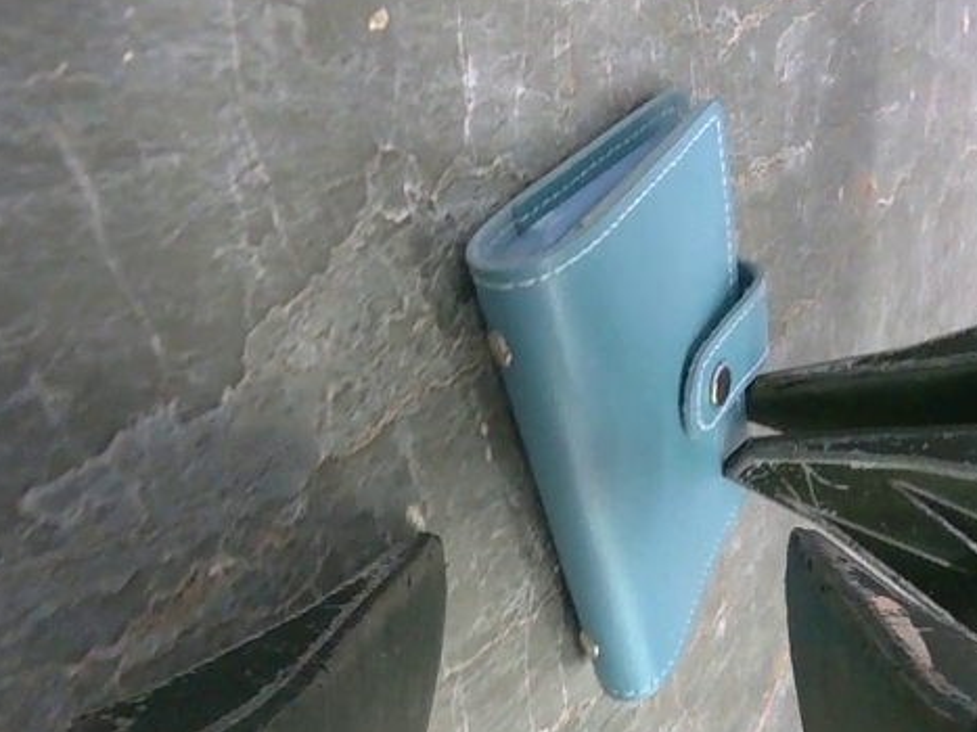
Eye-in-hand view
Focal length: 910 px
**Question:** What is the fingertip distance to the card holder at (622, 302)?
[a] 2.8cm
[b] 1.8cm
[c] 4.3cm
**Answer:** [c]

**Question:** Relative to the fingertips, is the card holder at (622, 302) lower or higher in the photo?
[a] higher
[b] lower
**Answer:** [a]

